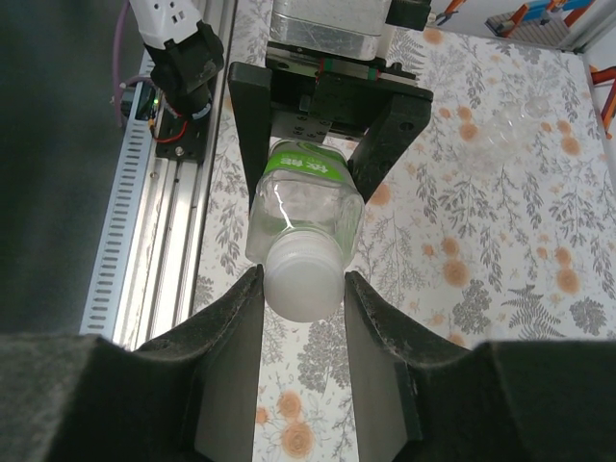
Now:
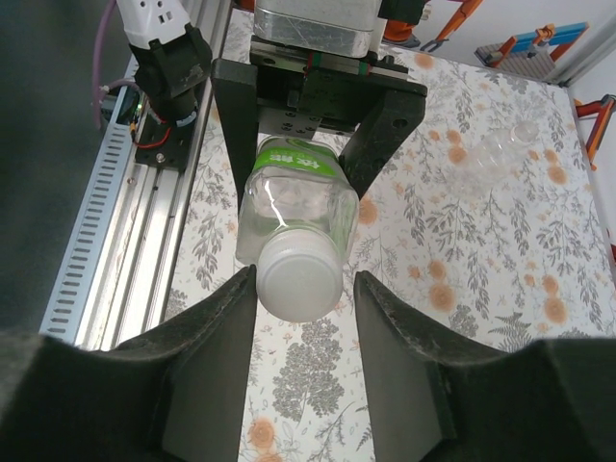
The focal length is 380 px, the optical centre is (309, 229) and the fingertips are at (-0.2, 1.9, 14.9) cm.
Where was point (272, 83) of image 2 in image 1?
[286, 87]
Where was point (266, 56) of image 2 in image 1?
[280, 60]
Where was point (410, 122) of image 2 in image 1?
[416, 125]
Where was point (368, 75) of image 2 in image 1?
[376, 80]
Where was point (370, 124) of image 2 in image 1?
[377, 127]
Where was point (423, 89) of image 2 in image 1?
[428, 97]
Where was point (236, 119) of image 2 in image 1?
[250, 121]
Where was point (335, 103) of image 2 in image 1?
[345, 107]
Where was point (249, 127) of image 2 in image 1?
[263, 128]
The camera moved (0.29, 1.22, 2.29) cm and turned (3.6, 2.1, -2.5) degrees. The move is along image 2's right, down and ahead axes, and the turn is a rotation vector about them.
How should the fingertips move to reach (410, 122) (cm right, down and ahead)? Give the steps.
Match in image 1: (416, 125)
Lens distortion: small
Without the rotation = (416, 125) rotated by (-3.6, -2.1, 2.5) degrees = (403, 155)
Shift in y = 155 − 122 = 33 px
Pixels from centre = 155 − 229 = -74 px
Depth = (focal length × move down − pixels from centre × move ahead) / shift = (380 × 1.22 − (-74) × 2.29) / 33 = (463.6 − (-169.46)) / 33 = 633.06 / 33 = 19.2 cm
Right of the camera = (x − centre x) × depth / focal length = (410 − 309) × 19.2 / 380 = 5.1 cm
Down from the camera = (y − centre y) × depth / focal length = (122 − 229) × 19.2 / 380 = -5.4 cm
Offset = (right, down, depth) − fingertips = (5.1, -5.4, 19.2) − (-0.2, 1.9, 14.9) = (5.3, -7.3, 4.3) cm
Between the fingers? no
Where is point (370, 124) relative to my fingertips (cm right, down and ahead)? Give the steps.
Match in image 1: (377, 127)
Lens distortion: small
Without the rotation = (377, 127) rotated by (-3.6, -2.1, 2.5) degrees = (366, 155)
Shift in y = 155 − 124 = 31 px
Pixels from centre = 155 − 229 = -74 px
Depth = (focal length × move down − pixels from centre × move ahead) / shift = (380 × 1.22 − (-74) × 2.29) / 31 = (463.6 − (-169.46)) / 31 = 633.06 / 31 = 20.4 cm
Right of the camera = (x − centre x) × depth / focal length = (370 − 309) × 20.4 / 380 = 3.3 cm
Down from the camera = (y − centre y) × depth / focal length = (124 − 229) × 20.4 / 380 = -5.6 cm
Offset = (right, down, depth) − fingertips = (3.3, -5.6, 20.4) − (-0.2, 1.9, 14.9) = (3.5, -7.5, 5.5) cm
Between the fingers? no
